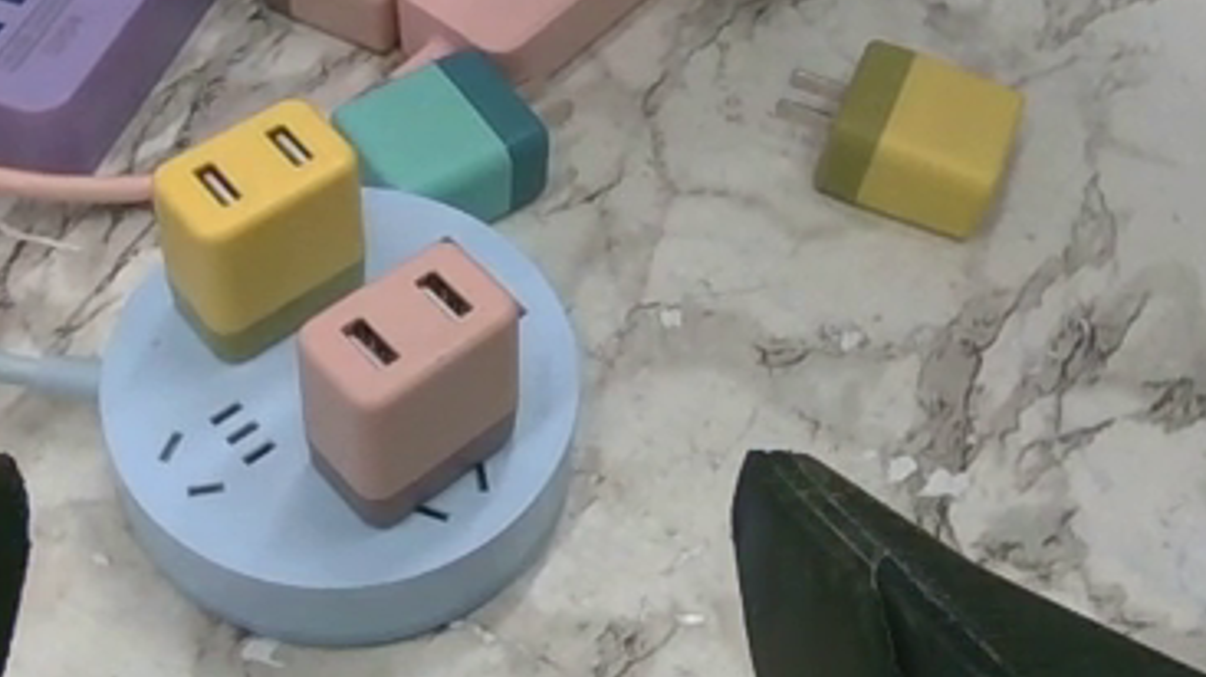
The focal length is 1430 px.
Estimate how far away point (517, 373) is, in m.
0.293
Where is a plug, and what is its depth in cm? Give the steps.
Position in the image: (412, 356)
Opposite edges: (313, 451), (518, 303)
Size in pixels = √((518 − 313)² + (451 − 303)²) = 253 px
Actual size ≈ 5.0 cm
Depth = focal length × actual size / size in pixels = 1430 × 5.0 / 253 = 28.3 cm
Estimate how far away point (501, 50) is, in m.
0.385
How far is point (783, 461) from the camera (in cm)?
14.1
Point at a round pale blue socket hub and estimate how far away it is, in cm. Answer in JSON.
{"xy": [277, 560], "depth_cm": 29.4}
